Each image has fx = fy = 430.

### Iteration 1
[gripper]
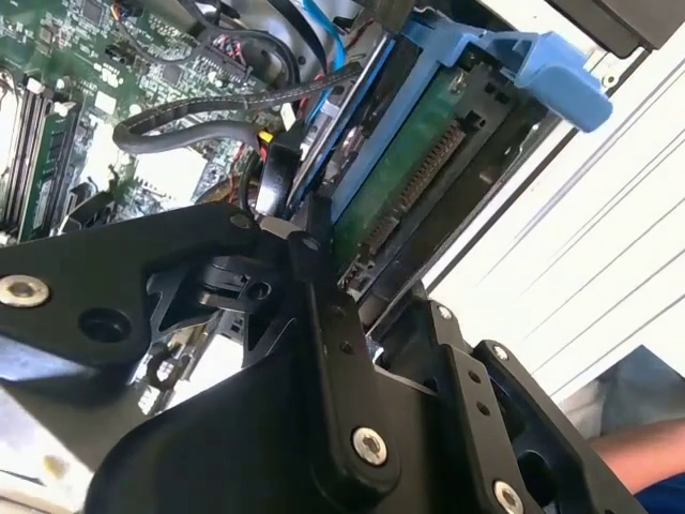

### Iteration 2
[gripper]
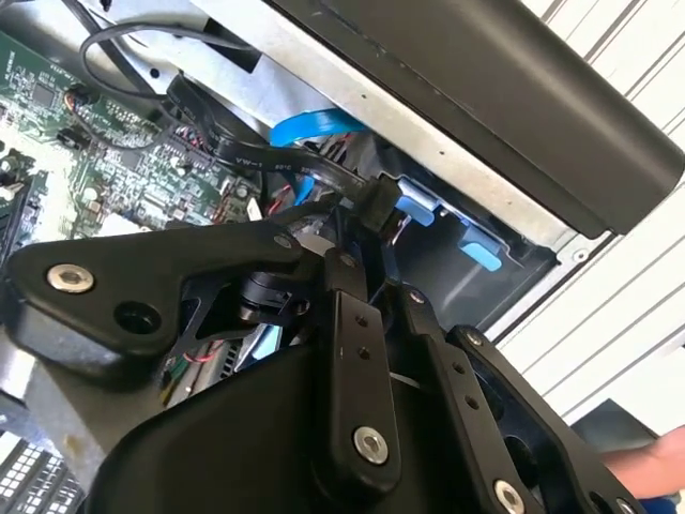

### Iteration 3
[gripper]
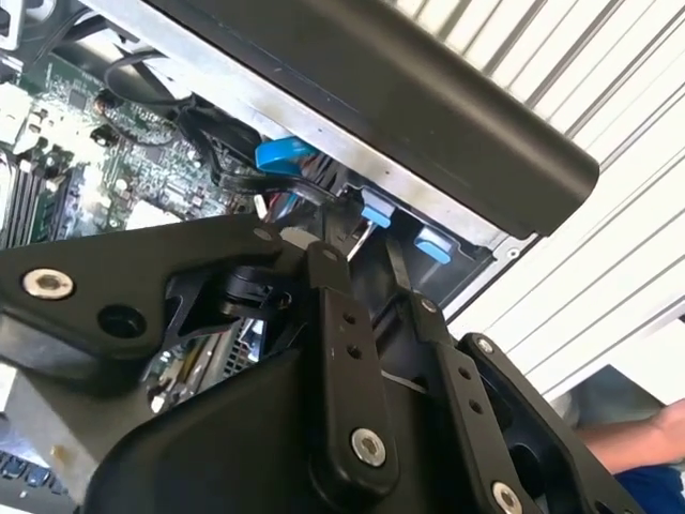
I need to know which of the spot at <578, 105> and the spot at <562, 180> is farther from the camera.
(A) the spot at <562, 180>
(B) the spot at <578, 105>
B
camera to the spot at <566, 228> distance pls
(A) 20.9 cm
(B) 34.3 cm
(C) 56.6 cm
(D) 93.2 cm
B
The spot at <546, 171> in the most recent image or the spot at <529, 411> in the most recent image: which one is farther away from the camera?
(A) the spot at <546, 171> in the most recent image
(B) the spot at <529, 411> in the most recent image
A
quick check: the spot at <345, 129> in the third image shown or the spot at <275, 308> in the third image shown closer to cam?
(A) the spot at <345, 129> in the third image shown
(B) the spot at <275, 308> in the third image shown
B
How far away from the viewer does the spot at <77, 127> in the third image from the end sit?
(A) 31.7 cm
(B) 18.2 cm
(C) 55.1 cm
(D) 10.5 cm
A
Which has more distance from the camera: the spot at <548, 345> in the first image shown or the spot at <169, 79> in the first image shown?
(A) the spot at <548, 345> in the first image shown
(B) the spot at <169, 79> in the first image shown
A
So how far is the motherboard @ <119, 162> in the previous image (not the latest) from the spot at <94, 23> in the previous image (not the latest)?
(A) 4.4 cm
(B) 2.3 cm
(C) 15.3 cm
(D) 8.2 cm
D
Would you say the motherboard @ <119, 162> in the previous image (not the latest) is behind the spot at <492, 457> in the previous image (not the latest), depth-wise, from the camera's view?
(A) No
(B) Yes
B
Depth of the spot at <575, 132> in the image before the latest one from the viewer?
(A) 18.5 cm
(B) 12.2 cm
B
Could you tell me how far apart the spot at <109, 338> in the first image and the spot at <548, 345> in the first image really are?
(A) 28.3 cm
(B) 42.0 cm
B
